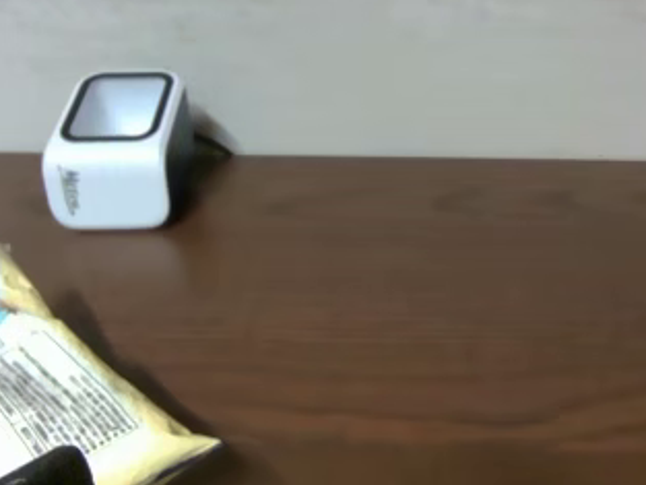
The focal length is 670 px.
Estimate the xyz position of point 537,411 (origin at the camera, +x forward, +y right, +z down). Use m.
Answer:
(0.327, 0.109, 0.086)

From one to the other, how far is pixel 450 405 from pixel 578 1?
0.36 m

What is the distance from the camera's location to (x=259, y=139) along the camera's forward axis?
630 millimetres

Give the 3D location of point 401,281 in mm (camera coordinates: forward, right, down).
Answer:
(438, 53, 26)

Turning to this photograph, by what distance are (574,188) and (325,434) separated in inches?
12.90

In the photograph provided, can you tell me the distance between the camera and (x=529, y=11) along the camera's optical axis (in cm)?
53.3

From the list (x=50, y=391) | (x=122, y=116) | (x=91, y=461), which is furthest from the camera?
(x=122, y=116)

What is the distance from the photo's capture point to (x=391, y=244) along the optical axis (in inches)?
18.98

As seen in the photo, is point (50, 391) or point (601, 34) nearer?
point (50, 391)

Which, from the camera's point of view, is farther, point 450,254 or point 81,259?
point 81,259

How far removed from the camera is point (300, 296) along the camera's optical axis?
1.422 ft

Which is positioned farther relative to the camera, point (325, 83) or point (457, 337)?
point (325, 83)

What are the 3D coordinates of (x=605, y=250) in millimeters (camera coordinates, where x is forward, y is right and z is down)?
(452, 201, 6)

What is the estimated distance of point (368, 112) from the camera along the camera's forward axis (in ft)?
1.97

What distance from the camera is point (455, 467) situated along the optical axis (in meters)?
0.30

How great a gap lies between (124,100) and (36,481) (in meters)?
0.49

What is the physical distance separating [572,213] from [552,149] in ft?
0.35

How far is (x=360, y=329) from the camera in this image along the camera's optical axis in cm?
39.8

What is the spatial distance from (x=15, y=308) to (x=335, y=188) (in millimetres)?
287

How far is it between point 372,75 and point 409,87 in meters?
0.03

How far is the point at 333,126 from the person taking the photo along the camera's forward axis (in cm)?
61.2

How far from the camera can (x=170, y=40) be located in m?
0.60

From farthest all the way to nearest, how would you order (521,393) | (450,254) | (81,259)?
(81,259) > (450,254) > (521,393)
